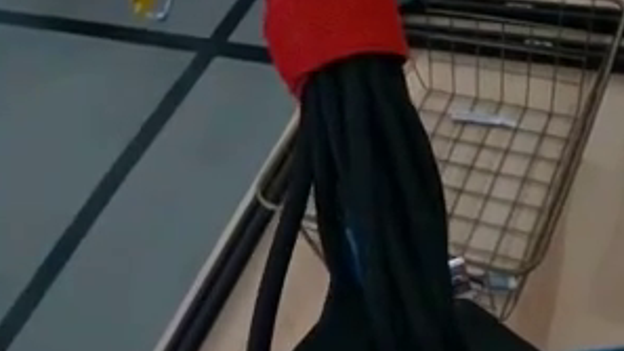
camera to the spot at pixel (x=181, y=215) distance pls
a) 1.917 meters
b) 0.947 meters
a
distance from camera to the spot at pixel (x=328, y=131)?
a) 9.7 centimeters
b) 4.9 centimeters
a
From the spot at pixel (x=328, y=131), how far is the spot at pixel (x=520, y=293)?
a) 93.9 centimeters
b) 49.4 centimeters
b
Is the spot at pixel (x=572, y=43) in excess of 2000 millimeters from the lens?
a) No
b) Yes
a
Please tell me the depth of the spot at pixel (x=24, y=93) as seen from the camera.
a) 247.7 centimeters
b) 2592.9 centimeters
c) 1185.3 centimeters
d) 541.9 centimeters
a
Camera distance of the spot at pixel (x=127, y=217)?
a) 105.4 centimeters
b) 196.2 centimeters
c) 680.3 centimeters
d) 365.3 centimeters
b
